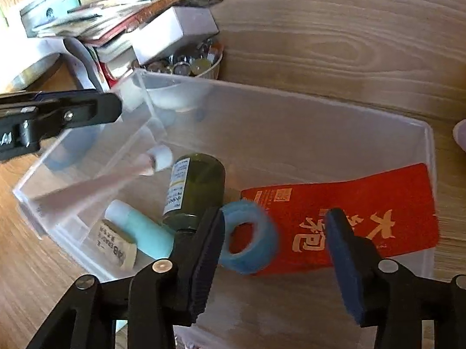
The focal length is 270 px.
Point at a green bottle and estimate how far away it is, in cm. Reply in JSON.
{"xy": [195, 183], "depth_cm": 16.7}
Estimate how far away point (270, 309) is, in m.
0.149
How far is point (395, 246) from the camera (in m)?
0.109
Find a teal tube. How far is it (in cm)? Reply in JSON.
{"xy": [139, 230], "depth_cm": 17.2}
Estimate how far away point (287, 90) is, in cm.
32.2
